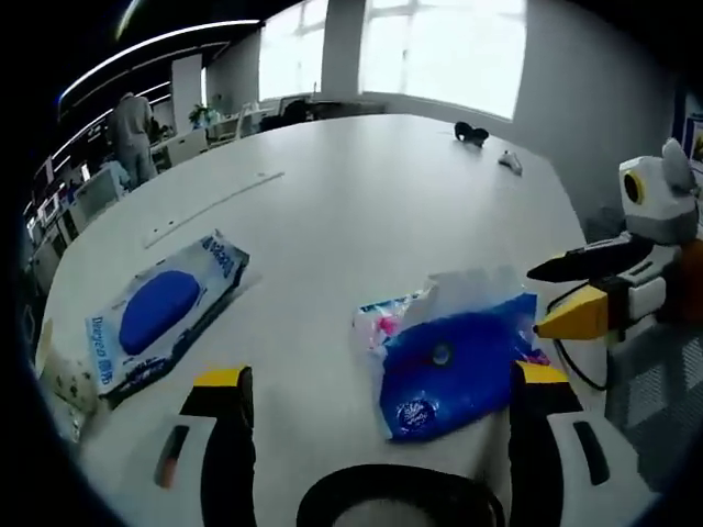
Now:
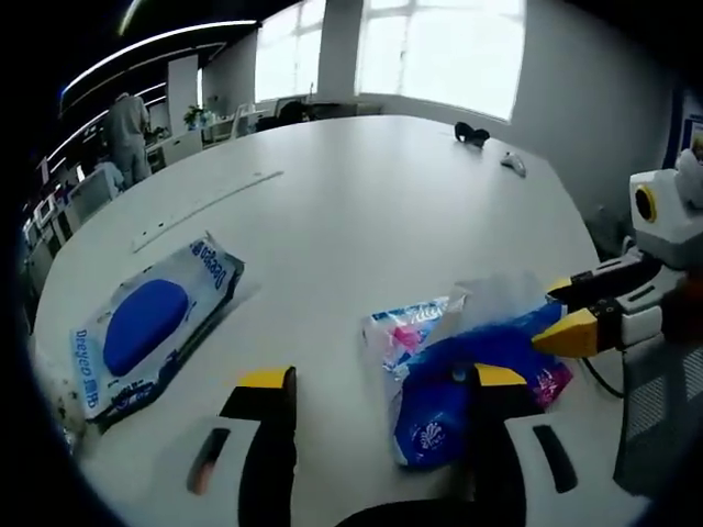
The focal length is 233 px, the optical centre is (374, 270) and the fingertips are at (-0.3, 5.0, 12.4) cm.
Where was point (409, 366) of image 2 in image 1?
[387, 347]
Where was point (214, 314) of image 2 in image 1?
[222, 299]
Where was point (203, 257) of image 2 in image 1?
[213, 250]
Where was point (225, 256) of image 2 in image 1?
[233, 249]
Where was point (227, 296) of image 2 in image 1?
[234, 284]
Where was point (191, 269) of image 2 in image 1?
[202, 261]
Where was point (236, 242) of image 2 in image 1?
[243, 237]
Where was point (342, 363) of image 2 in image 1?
[333, 347]
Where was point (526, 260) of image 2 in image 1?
[517, 255]
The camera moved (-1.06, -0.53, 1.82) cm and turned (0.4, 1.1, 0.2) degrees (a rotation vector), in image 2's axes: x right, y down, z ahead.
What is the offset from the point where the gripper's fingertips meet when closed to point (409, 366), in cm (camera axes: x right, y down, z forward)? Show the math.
Same point in image 1: (387, 347)
Lens distortion: too large to triangulate
Estimated depth: about 10.2 cm
Right of the camera: about 1.7 cm
Down from the camera: about 4.5 cm
Offset = (right, down, depth) - fingertips = (1.7, 4.5, 10.2) - (-0.3, 5.0, 12.4) = (2.0, -0.5, -2.2) cm
Between the fingers? yes
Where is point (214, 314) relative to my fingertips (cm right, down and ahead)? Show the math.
Same point in image 1: (222, 299)
Lens distortion: too large to triangulate
Estimated depth: about 14.0 cm
Right of the camera: about -11.8 cm
Down from the camera: about 3.2 cm
Offset = (right, down, depth) - fingertips = (-11.8, 3.2, 14.0) - (-0.3, 5.0, 12.4) = (-11.5, -1.8, 1.6) cm
Between the fingers? no
